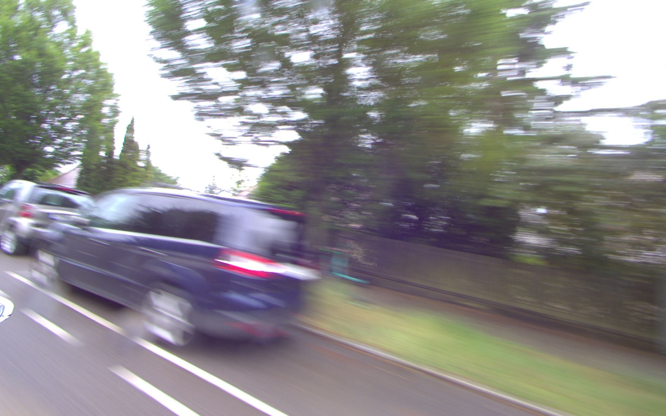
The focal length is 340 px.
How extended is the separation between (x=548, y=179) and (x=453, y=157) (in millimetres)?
2294

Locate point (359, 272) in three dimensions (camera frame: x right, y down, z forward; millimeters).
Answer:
(719, 1538, 9909)

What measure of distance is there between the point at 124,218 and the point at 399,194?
6785 mm

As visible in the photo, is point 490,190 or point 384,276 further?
point 384,276

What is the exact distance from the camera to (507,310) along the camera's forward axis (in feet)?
25.6

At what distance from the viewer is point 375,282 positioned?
9.52m

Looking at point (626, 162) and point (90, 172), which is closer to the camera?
point (626, 162)

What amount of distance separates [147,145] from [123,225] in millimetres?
14029

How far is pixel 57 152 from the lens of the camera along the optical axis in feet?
43.6

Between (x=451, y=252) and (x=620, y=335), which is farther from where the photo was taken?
(x=451, y=252)

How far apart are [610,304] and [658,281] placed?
1152mm

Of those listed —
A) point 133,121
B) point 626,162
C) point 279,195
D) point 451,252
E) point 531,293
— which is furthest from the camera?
point 133,121

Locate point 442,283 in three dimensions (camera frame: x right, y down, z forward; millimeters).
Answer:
(3347, 1982, 10594)

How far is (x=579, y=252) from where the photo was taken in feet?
23.2

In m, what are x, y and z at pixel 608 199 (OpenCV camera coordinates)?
(5.85, -0.38, 7.29)

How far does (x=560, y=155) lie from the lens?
21.5 feet

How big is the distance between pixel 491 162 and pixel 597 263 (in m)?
3.00

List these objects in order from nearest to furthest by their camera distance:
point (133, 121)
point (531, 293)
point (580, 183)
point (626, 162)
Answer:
1. point (626, 162)
2. point (580, 183)
3. point (531, 293)
4. point (133, 121)

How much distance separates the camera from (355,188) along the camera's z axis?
12.6 m

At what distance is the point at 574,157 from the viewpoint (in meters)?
6.61

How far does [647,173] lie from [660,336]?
133 inches

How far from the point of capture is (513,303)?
25.9 ft

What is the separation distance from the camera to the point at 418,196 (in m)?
8.26
